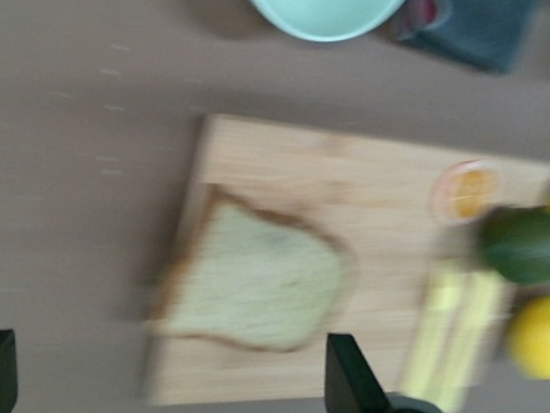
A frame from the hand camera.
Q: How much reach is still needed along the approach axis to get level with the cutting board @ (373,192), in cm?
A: Around 25.8cm forward.
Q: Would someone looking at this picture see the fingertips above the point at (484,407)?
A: Yes.
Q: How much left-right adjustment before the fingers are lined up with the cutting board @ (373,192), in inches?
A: 5.6in to the right, more or less.
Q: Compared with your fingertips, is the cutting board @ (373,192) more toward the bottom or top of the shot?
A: The cutting board @ (373,192) is nearer the top of the shot than the fingertips.
